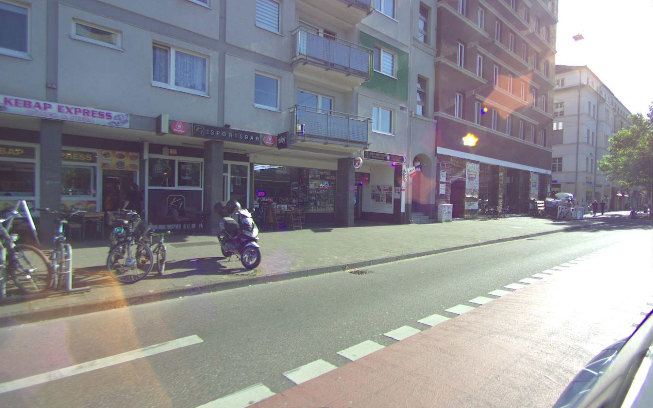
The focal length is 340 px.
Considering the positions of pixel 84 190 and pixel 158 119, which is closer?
pixel 158 119

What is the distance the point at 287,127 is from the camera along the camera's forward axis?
42.7 ft

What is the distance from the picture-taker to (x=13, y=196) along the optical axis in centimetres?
1006

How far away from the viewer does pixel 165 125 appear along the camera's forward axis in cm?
967

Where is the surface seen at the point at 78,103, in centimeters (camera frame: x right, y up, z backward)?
(-638, 242, -883)

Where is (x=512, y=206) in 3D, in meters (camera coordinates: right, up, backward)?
(16.86, -0.55, -29.93)

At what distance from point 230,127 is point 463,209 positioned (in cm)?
1668

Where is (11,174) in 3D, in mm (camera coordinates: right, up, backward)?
(-12171, 951, -13243)

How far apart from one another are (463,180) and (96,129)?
2013cm

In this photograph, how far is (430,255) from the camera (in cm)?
964

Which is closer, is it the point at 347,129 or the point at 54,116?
the point at 54,116

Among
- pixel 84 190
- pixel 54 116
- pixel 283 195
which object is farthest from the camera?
pixel 283 195

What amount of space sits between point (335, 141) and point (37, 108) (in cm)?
923

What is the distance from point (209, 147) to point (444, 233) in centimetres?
963

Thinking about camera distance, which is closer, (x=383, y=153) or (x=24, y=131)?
(x=24, y=131)

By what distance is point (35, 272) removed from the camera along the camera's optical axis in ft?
17.5

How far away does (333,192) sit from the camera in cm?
1814

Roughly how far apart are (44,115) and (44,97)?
0.44 meters

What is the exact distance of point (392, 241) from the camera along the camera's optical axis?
11165 mm

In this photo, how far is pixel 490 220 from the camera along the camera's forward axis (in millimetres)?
21195

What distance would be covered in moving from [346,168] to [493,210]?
13.8m

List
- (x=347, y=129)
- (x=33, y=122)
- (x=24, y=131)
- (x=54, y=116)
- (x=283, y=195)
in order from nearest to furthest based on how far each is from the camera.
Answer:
(x=54, y=116) → (x=33, y=122) → (x=24, y=131) → (x=347, y=129) → (x=283, y=195)

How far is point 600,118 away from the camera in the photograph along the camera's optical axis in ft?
145
